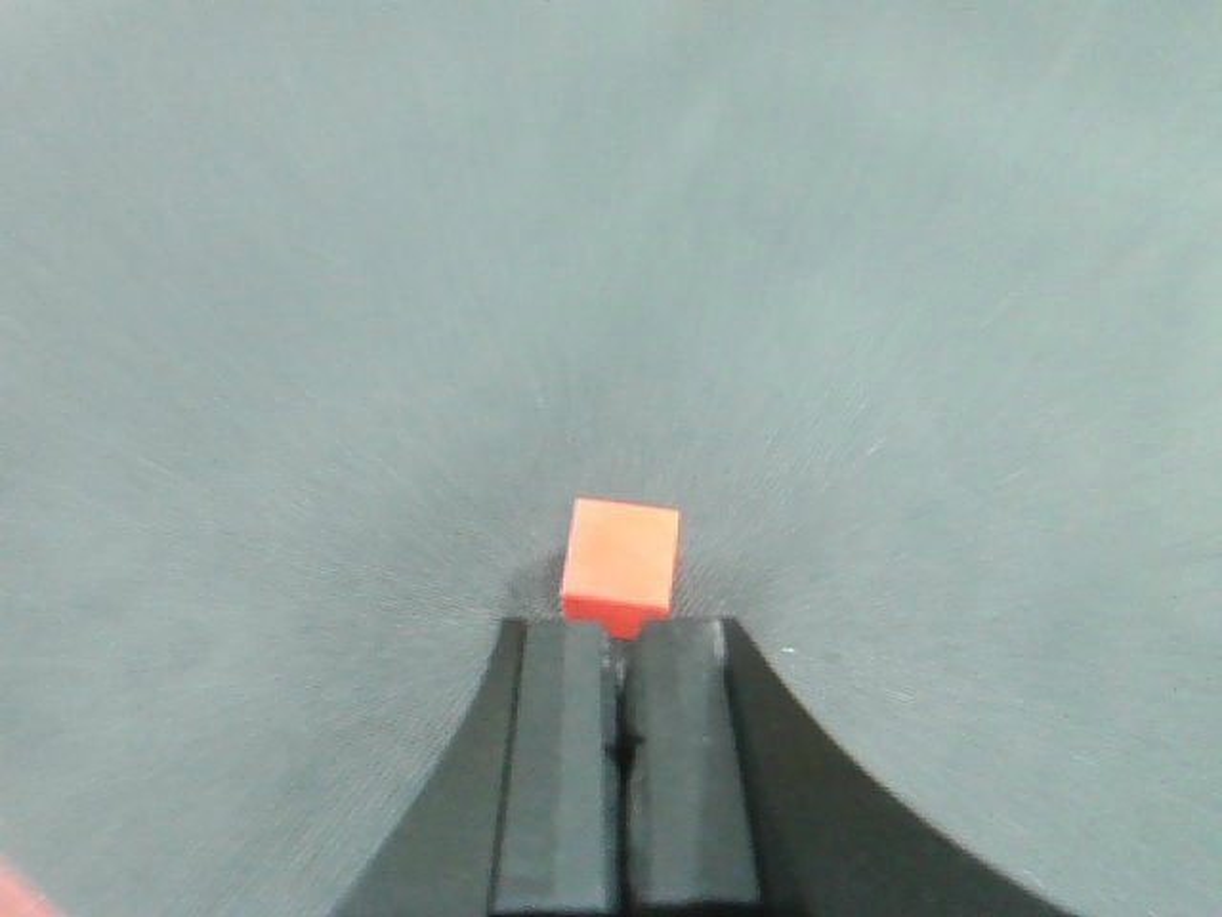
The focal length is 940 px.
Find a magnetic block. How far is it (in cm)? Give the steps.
Position in the image: (621, 562)
Opposite edges: (565, 561), (672, 576)
Apparent size = sqrt((672 - 565)^2 + (576 - 561)^2) = 108 px
Physical size ≈ 3.5 cm
Distance from the camera = focal length * physical size / apparent size = 940 * 3.5 / 108 = 30.5 cm
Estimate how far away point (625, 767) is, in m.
0.094
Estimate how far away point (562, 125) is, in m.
0.461
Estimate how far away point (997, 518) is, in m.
0.354
